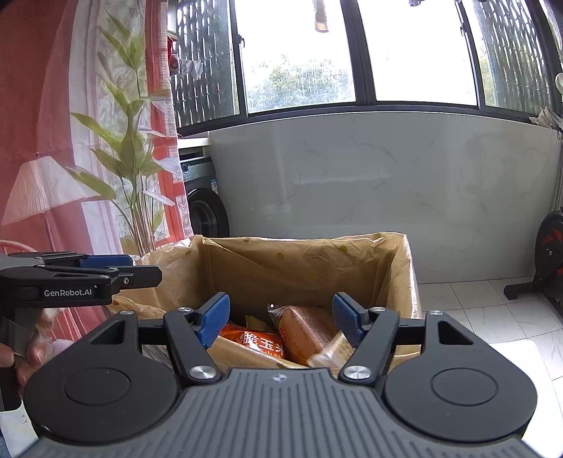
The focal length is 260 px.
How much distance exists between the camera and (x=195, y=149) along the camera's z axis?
1.36 m

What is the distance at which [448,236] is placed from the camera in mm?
1281

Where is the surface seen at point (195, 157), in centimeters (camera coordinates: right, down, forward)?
(-47.1, -41.9, 137.1)

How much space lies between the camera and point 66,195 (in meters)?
0.46

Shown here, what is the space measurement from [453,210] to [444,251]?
247 millimetres

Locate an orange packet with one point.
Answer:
(253,340)

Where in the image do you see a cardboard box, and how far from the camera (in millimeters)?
[410, 282], 185 millimeters

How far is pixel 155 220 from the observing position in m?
0.73

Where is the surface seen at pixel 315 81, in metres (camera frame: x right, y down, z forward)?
(0.209, -0.879, 1.340)

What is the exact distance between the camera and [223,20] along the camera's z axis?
133.1cm

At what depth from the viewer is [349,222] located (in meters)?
1.42

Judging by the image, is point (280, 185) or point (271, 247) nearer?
point (271, 247)

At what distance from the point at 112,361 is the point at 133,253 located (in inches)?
28.09

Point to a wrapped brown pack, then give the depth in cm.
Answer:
(308, 331), 26.1 cm

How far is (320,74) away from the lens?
4.328ft

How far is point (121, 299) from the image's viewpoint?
0.21 metres

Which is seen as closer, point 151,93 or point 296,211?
point 151,93

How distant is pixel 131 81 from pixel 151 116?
0.13m

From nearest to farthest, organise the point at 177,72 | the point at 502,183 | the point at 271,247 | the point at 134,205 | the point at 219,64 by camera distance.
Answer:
the point at 271,247, the point at 134,205, the point at 502,183, the point at 177,72, the point at 219,64

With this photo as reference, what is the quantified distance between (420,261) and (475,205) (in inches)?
18.68

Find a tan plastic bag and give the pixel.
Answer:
(309, 257)
